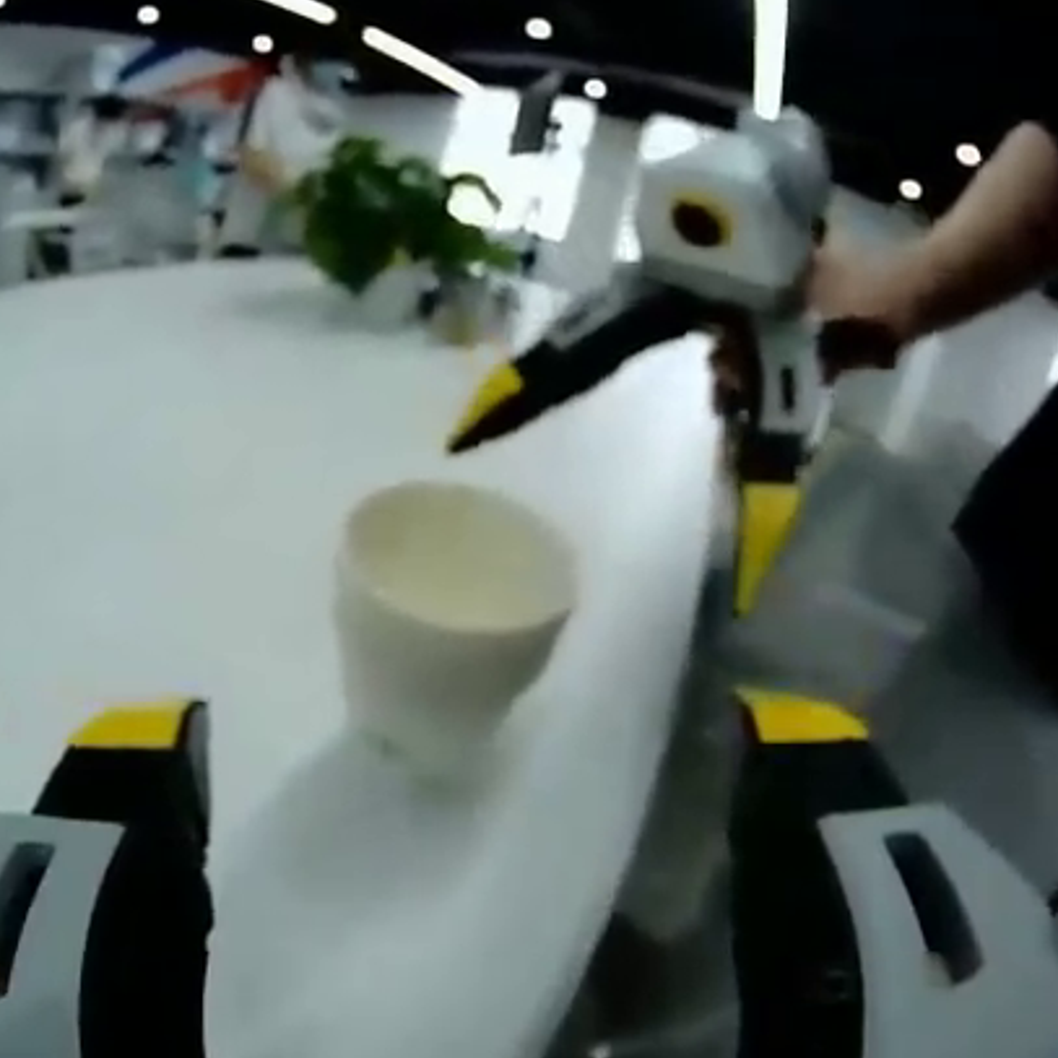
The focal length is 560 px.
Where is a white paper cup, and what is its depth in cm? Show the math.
Location: (456, 575)
Edges: (341, 544), (531, 681)
Size in pixels = sqrt((531 - 341)^2 + (681 - 544)^2) = 234 px
True size: about 7.0 cm
Depth = focal length * true size / size in pixels = 560 * 7.0 / 234 = 16.8 cm
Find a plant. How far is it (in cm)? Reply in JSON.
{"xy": [375, 211], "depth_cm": 72.4}
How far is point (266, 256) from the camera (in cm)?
141.7
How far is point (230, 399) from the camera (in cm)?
49.6
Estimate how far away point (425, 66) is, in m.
4.536
